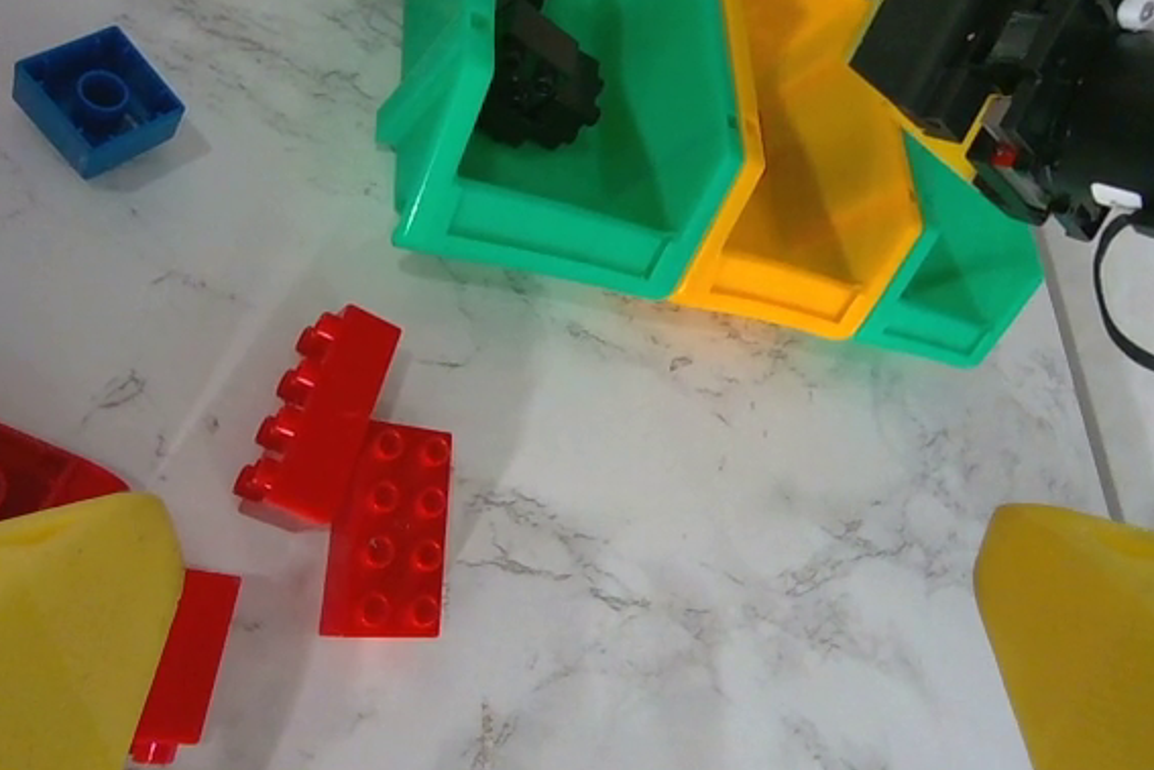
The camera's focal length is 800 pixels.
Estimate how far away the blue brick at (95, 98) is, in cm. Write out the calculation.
Real size ≈ 3.6 cm
Edges: (49, 138), (143, 58)
Size in pixels = √((143 − 49)² + (138 − 58)²) = 123 px
Distance = focal length × real size ÷ size in pixels = 800 × 3.6 ÷ 123 = 23.4 cm
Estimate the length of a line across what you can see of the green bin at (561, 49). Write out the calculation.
Real size ≈ 13.0 cm
Edges: (404, 40), (727, 59)
Size in pixels = √((727 − 404)² + (59 − 40)²) = 324 px
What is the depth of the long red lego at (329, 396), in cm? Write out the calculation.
Real size ≈ 6.4 cm
Edges: (279, 512), (367, 312)
Size in pixels = √((367 − 279)² + (512 − 312)²) = 219 px
Distance = focal length × real size ÷ size in pixels = 800 × 6.4 ÷ 219 = 23.4 cm
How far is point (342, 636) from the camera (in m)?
0.23
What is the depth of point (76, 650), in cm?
7.5
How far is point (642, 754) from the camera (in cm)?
28.9
